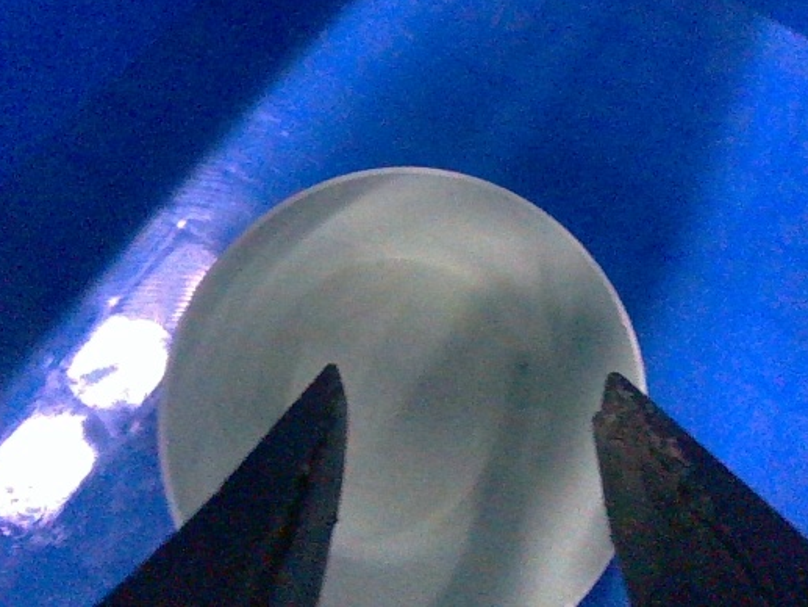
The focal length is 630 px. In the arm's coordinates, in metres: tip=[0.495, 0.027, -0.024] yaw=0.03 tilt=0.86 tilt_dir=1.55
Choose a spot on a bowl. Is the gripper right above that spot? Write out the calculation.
Bowl: at (389, 374)
Spot straight below the gripper: (431, 422)
Gap right in the picture ≈ -0.013 m
Gap up in the picture ≈ 0.014 m
Picture right, in the arm's axes = (cos(yaw), sin(yaw)) = (cos(0.03), sin(0.03)) = (1.000, 0.030)
Picture up, in the arm's axes = (-sin(yaw), cos(yaw)) = (-0.030, 1.000)
Move = gap right * picture right + gap up * picture up = -0.013 * (1.000, 0.030) + 0.014 * (-0.030, 1.000) = (-0.013, 0.014) m
Target = tip + move = (0.495, 0.027) + (-0.013, 0.014) = (0.482, 0.041) m
Distance to move = sqrt((-0.013)^2 + 0.014^2) = 0.019 m
Lined up (within 0.02 m)? 0.019 < 0.02, so yes
